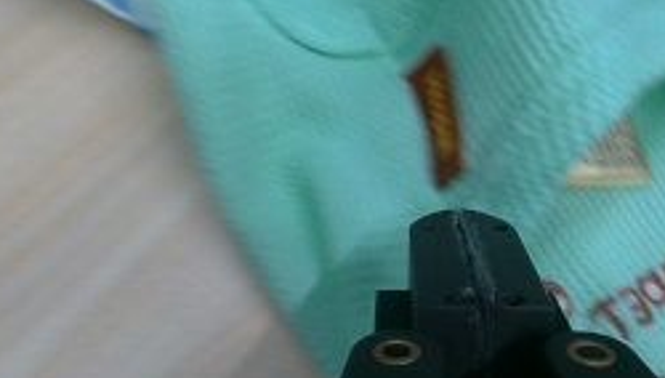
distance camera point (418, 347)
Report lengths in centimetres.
7
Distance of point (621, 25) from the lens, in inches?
5
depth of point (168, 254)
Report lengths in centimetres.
13
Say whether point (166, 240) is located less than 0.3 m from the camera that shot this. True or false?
True.
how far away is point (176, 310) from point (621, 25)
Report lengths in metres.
0.11
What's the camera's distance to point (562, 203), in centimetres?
13
